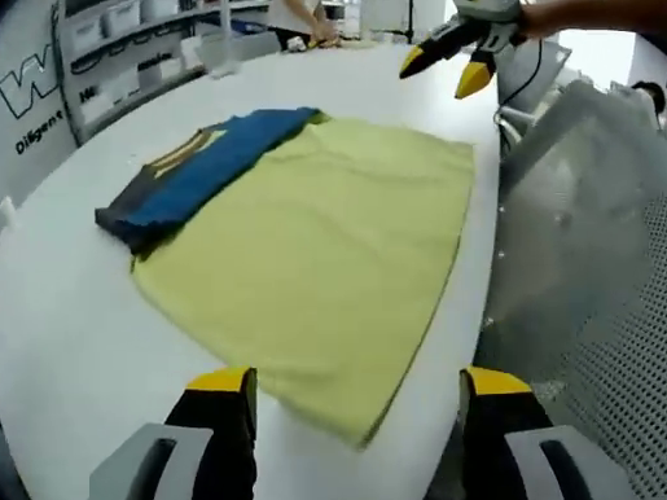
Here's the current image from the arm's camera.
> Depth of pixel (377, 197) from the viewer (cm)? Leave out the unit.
25.2
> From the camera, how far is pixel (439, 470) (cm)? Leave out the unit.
10.2
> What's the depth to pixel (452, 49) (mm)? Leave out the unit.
247
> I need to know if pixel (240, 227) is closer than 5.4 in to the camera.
no
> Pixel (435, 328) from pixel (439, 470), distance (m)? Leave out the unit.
0.091
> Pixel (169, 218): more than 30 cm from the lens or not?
no
